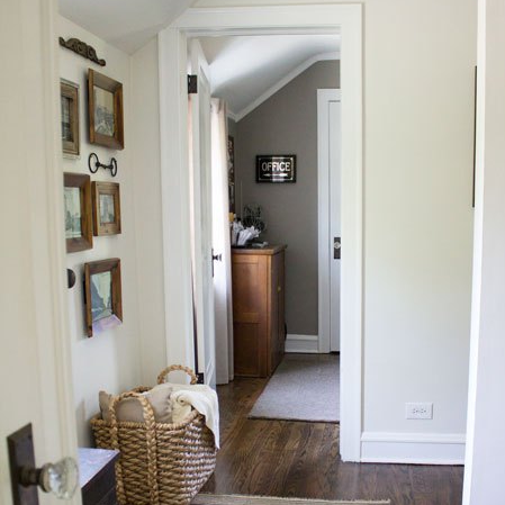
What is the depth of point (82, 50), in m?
2.691
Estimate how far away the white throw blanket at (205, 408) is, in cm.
300.2
